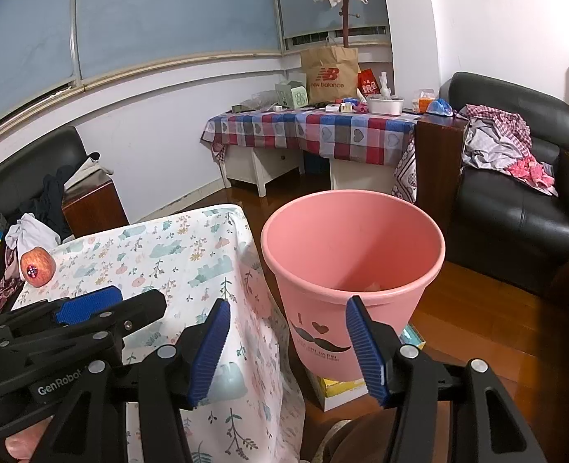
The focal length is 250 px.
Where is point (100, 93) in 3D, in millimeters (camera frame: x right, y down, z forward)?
(-977, -735, 937)

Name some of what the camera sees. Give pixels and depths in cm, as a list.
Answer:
- wooden floor (492, 336): 57.9 cm

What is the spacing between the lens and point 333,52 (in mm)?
1143

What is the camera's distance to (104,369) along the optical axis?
0.060 metres

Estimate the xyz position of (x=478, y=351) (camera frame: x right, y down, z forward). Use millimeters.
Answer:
(609, 373, 554)

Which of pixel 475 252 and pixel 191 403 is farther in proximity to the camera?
pixel 475 252

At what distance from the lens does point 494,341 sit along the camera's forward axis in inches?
22.04

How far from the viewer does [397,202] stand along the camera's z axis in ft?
1.145

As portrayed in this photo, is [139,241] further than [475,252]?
No

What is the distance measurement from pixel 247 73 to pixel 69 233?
161.9 centimetres

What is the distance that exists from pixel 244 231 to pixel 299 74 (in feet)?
4.264

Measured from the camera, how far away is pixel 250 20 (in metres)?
1.427

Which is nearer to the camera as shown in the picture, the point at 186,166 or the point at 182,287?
the point at 182,287

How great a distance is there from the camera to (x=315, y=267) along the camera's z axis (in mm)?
429

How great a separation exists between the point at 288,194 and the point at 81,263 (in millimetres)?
1348

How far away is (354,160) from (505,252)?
29.20 inches

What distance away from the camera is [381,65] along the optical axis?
4.412 feet

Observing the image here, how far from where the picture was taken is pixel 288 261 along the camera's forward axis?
366mm
